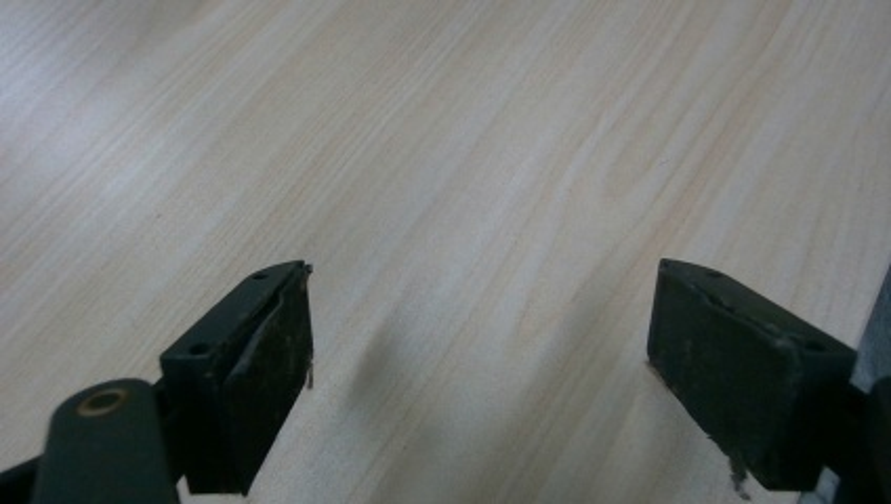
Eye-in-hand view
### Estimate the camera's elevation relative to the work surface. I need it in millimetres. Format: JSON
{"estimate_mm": 115}

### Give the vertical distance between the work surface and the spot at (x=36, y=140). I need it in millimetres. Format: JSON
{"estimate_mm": 0}

